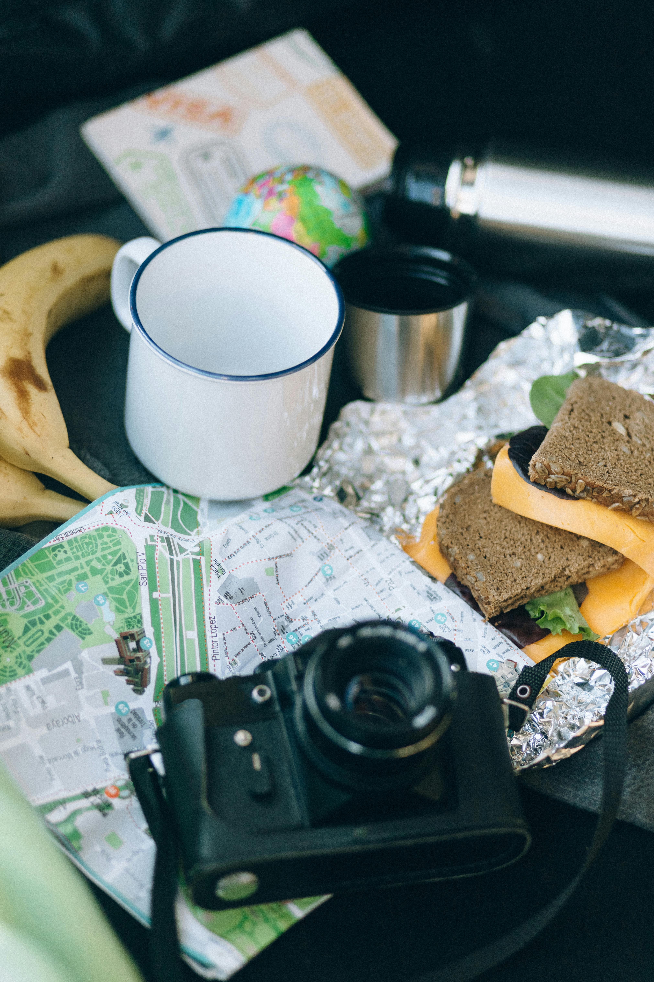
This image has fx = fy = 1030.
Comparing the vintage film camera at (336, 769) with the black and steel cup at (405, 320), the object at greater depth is the black and steel cup.
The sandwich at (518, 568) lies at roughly 45.0 centimetres from the camera.
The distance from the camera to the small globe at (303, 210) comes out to 48.7 centimetres.
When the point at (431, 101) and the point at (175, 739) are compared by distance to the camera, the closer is the point at (175, 739).
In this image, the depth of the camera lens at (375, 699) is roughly 35.0 centimetres.
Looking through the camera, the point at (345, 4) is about 62.1 centimetres away.
